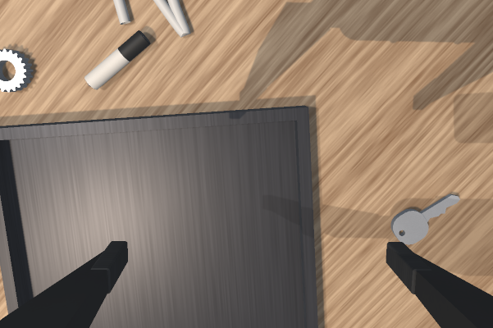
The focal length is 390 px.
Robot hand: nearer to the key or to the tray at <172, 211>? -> The tray
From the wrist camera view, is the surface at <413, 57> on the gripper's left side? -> No
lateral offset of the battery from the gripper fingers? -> 0.077 m left
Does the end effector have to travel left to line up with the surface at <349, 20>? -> No
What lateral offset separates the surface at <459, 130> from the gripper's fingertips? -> 0.134 m right
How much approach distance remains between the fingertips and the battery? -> Around 0.099 m
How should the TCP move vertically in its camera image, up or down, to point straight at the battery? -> Up
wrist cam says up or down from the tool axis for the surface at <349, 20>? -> Up
